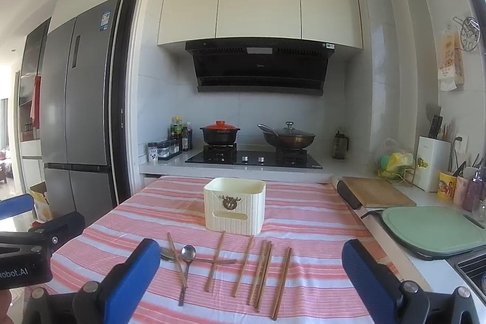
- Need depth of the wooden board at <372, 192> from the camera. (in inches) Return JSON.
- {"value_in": 28.3}
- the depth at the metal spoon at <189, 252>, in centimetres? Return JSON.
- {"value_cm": 47.5}
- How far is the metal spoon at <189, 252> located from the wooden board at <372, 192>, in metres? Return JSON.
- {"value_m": 0.648}
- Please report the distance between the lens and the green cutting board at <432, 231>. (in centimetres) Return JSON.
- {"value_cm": 43.0}
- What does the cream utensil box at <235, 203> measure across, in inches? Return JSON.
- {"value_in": 6.4}
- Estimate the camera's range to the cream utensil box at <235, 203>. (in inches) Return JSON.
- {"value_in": 22.6}
